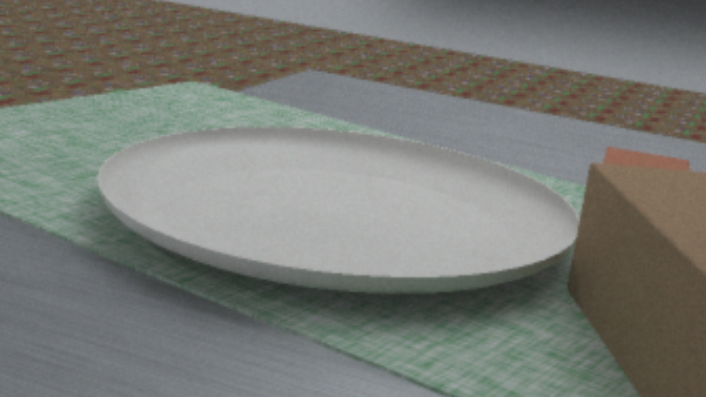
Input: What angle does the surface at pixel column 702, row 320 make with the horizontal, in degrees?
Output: 90
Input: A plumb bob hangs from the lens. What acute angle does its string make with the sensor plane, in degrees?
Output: 17
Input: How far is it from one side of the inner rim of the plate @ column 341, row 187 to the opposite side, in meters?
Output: 0.25
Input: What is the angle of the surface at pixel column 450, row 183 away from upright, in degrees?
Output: 74
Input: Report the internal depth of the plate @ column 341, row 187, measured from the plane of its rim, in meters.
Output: 0.02
